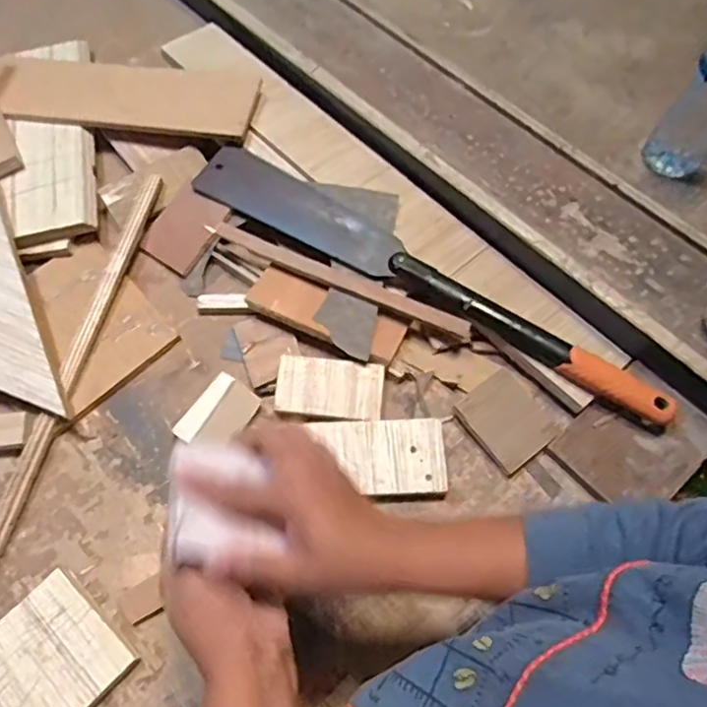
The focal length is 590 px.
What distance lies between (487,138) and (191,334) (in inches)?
16.61

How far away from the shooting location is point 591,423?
0.60 meters

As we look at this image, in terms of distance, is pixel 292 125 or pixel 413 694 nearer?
pixel 413 694

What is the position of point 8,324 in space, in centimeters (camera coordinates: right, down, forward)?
(-36.0, -2.9, 59.9)

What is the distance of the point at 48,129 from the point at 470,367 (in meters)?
0.58

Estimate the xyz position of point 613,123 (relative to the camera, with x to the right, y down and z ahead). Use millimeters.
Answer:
(315, -276, 780)

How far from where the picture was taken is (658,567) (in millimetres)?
297

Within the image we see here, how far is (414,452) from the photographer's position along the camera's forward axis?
582 mm

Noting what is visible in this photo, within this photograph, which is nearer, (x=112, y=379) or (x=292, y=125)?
(x=112, y=379)

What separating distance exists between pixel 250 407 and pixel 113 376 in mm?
152

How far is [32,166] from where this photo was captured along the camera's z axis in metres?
0.71

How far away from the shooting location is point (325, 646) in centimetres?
51.6

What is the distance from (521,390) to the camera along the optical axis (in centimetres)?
61.5

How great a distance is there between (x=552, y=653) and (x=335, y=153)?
0.60 metres

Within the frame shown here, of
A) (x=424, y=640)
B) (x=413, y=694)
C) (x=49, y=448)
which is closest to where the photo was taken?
(x=413, y=694)

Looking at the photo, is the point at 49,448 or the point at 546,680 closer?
the point at 546,680

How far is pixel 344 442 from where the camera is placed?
584 mm

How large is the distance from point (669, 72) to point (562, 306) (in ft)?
1.26

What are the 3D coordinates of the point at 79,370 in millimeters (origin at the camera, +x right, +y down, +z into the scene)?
(-290, 20, 607)

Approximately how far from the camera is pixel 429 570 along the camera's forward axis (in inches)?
14.15

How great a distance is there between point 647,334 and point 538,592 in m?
0.36

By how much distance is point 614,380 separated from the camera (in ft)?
1.94

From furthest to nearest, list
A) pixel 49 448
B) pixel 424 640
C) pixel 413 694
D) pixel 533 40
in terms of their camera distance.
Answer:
pixel 533 40
pixel 49 448
pixel 424 640
pixel 413 694
